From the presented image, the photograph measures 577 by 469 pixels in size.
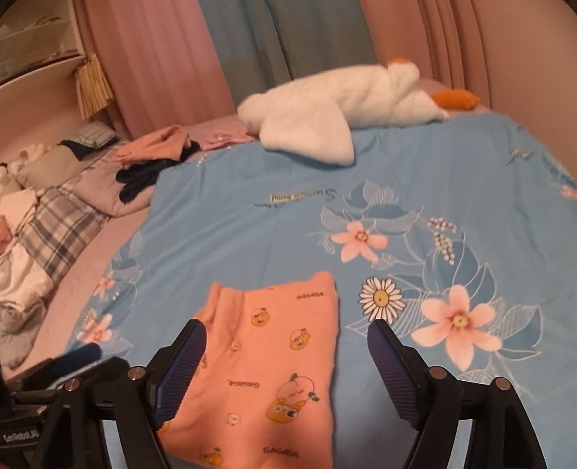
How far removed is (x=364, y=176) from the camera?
52.2 centimetres

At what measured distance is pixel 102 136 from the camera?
1.118 metres

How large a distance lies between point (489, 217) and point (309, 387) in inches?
15.43

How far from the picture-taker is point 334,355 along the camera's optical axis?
0.227 m

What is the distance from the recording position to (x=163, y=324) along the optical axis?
13.80 inches

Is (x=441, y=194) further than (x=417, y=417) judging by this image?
Yes

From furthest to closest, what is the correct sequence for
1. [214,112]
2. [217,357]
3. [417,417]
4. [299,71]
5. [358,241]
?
[214,112] → [299,71] → [358,241] → [217,357] → [417,417]

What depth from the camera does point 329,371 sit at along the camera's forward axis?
203 millimetres

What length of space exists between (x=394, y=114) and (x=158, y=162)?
73.3 cm

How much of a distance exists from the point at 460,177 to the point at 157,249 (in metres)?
0.692

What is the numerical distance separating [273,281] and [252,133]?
0.558m

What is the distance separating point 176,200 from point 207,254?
280 mm

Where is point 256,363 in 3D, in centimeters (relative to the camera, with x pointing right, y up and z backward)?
(-3.4, -13.5, -23.6)

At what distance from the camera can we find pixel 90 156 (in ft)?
3.345

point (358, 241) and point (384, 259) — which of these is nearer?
point (384, 259)

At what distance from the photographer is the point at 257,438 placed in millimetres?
162

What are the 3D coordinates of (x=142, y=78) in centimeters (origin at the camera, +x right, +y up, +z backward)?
(-91.6, 101.4, -115.8)

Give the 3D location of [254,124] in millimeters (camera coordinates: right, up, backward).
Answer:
(-98, 327, -684)

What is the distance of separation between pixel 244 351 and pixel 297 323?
6.8cm

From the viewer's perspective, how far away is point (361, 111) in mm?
548

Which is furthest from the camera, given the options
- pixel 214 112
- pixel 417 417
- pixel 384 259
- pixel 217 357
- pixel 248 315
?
pixel 214 112

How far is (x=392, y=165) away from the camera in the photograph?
1.638ft

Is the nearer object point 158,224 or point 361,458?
point 361,458
